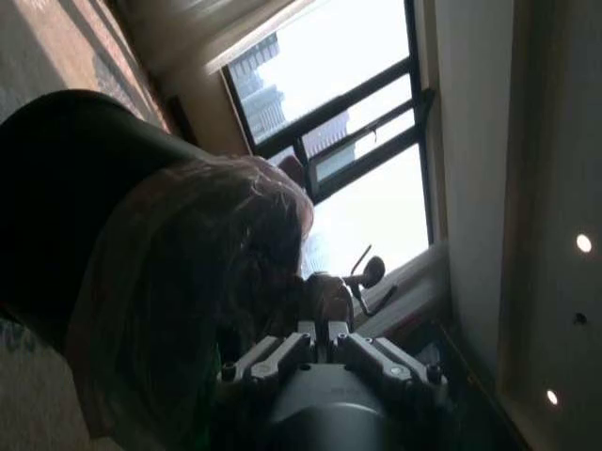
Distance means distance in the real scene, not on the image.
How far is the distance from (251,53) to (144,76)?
921 millimetres

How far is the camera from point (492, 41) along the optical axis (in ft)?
6.965

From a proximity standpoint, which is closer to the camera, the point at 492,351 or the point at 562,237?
the point at 562,237

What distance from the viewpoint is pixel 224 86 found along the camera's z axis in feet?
8.309

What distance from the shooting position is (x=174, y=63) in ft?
7.454

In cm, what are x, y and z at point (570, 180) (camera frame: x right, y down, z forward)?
(188.3, -24.1, 212.3)

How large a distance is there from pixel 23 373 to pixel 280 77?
8.294 feet

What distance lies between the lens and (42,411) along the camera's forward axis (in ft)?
2.109

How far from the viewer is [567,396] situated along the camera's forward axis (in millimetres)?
2871

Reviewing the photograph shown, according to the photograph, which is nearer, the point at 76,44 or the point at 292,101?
the point at 76,44

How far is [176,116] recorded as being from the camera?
8.207ft

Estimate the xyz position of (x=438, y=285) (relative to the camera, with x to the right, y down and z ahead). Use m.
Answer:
(1.854, 0.603, 4.150)

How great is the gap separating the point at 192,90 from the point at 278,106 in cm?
78.8

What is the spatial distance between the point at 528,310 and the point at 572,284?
26.19 inches

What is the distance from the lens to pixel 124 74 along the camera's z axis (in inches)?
68.97

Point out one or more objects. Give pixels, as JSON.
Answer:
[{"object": "bin", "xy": [75, 187]}]

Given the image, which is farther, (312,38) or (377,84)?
(377,84)

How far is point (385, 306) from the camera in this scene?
4.059 m
